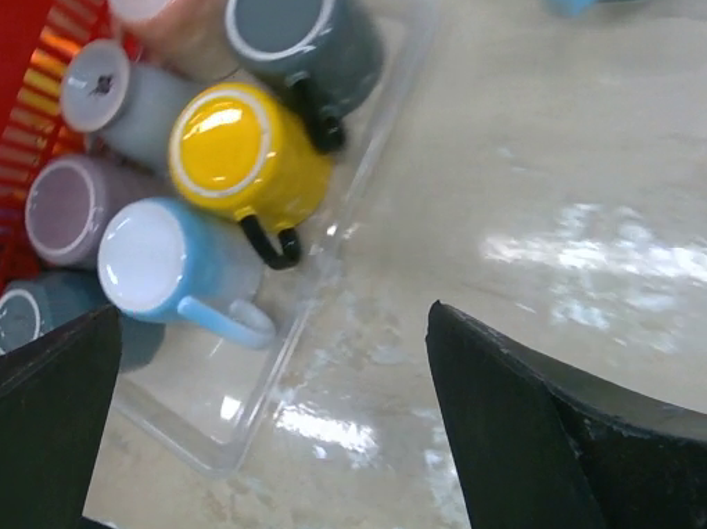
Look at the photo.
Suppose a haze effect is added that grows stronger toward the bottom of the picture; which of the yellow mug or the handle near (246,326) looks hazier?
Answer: the handle
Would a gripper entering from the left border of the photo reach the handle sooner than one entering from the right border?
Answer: yes
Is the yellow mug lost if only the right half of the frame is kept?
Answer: yes
